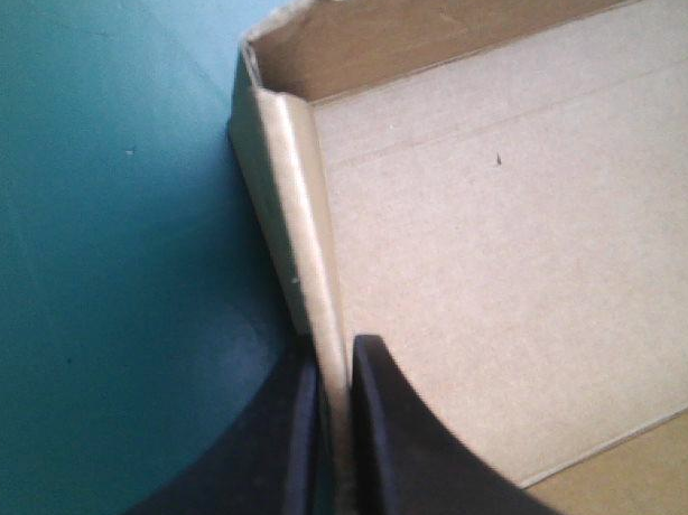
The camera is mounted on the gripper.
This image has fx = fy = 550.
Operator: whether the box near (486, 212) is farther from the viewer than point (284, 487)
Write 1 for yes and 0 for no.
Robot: 1
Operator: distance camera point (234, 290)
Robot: Approximately 7.8 inches.
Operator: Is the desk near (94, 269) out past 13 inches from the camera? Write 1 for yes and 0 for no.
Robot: 0
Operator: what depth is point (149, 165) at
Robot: 7.2 inches.
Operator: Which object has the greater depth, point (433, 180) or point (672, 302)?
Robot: Looks like point (672, 302).
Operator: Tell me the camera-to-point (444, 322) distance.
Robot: It's about 8.5 inches away.
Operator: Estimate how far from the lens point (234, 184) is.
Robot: I'd estimate 7.5 inches.
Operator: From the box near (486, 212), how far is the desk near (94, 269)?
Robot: Around 5.6 inches.
